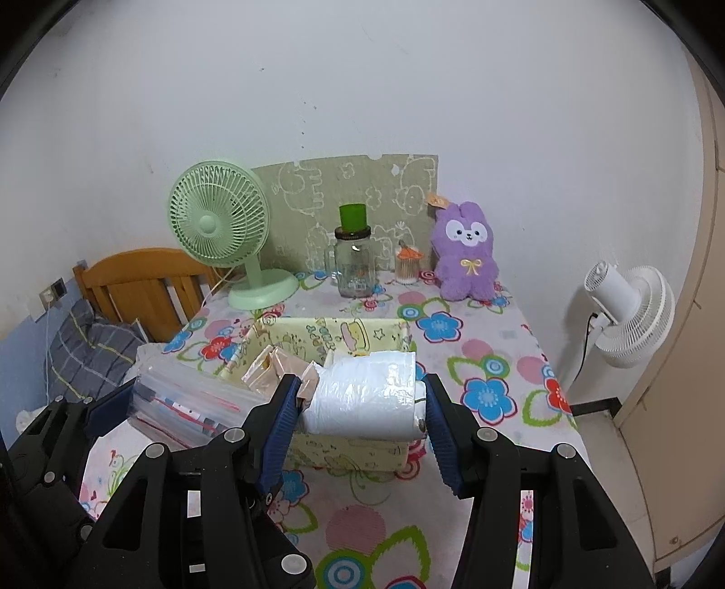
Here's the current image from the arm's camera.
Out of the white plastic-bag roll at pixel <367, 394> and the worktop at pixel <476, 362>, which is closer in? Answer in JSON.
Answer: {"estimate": "white plastic-bag roll"}
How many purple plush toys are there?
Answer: Just one
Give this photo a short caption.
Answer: Gripper holding a white package above a floral table
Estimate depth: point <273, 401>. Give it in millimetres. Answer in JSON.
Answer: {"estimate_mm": 94}
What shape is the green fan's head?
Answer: Round
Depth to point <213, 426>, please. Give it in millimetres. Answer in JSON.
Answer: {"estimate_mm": 108}
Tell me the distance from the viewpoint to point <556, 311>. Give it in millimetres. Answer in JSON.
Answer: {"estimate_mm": 691}
